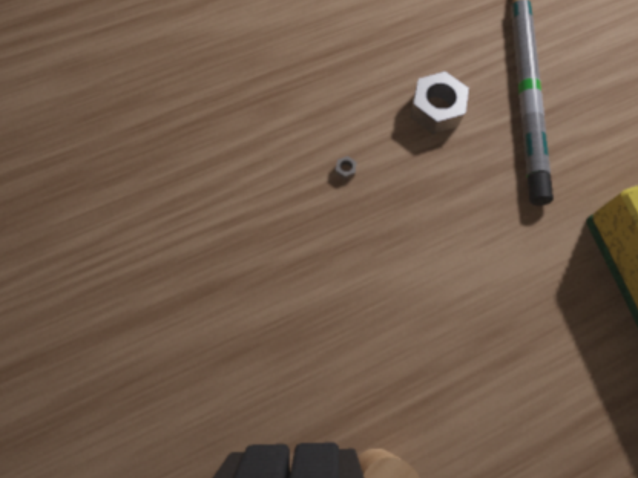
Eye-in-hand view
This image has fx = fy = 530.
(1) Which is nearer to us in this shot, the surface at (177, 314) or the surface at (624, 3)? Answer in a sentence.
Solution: In the depth comparison of the surface at (177, 314) and the surface at (624, 3), the closer one is the surface at (177, 314).
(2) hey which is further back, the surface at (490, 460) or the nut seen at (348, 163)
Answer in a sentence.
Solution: Between the surface at (490, 460) and the nut seen at (348, 163), the one lying at greater depth is the nut seen at (348, 163).
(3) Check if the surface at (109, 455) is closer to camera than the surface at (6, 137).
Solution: yes
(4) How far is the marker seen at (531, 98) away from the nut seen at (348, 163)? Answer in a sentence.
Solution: A string stretched from the marker seen at (531, 98) to the nut seen at (348, 163) would measure 3.9 inches.
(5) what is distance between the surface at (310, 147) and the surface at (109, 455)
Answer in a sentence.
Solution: The segment joining the surface at (310, 147) and the surface at (109, 455) has a length of 6.4 inches.
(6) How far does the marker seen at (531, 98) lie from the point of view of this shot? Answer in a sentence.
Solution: The range from the camera to the marker seen at (531, 98) is 10.4 inches.
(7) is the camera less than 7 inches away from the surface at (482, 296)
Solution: no
